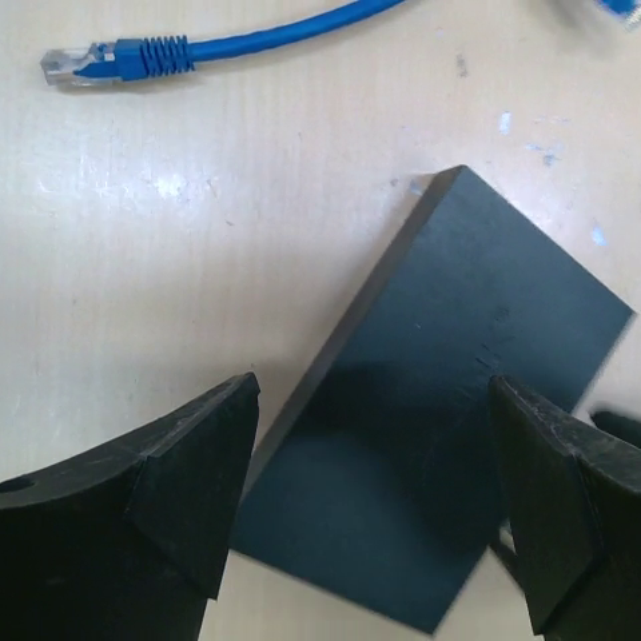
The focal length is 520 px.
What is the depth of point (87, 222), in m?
0.171
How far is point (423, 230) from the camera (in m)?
0.181
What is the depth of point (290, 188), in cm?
18.9
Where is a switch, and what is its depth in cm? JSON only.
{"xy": [444, 387], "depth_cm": 19.2}
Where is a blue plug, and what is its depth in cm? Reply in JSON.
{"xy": [110, 60], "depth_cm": 15.8}
